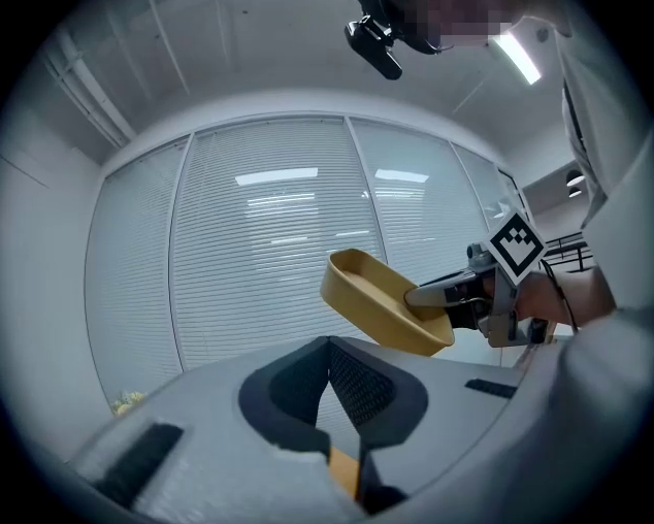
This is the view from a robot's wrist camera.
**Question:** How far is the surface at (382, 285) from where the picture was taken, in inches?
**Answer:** 9.1 inches

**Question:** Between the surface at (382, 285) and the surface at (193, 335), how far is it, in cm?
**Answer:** 82.0 centimetres

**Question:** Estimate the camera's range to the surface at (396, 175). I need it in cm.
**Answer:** 85.2 centimetres

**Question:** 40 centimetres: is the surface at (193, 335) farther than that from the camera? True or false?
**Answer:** True

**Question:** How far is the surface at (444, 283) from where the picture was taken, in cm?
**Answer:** 17.2 centimetres

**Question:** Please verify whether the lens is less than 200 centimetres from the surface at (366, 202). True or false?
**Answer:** True

